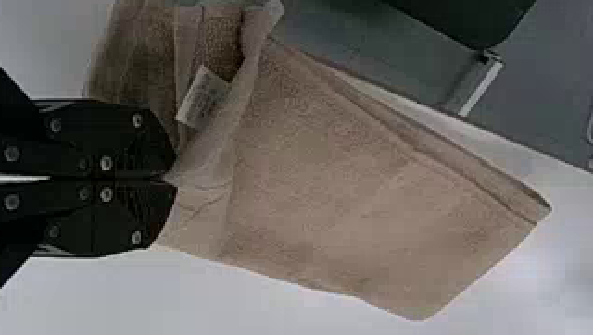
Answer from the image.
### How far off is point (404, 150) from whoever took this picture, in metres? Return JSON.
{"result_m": 0.298}

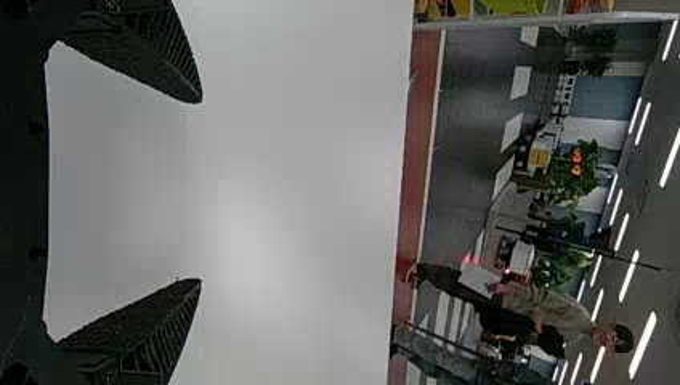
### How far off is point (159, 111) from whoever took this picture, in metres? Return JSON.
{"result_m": 0.236}

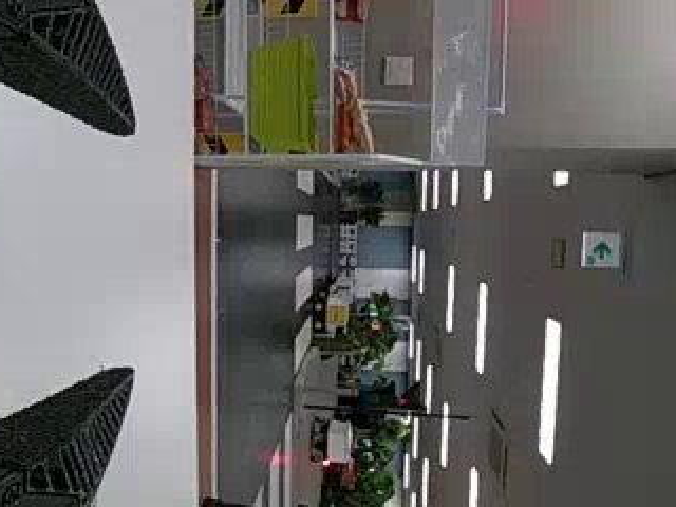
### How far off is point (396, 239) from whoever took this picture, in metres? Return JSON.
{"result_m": 7.882}

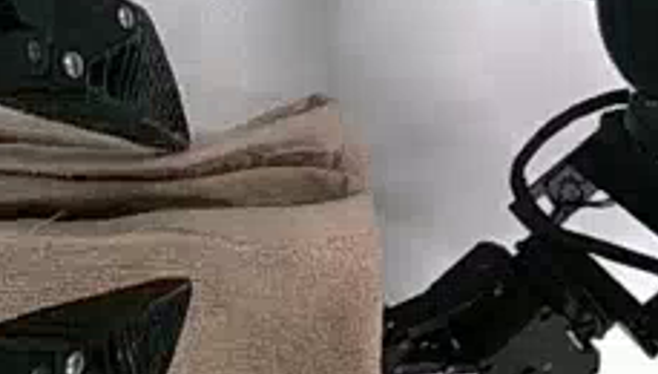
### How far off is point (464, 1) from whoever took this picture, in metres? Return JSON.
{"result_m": 0.383}

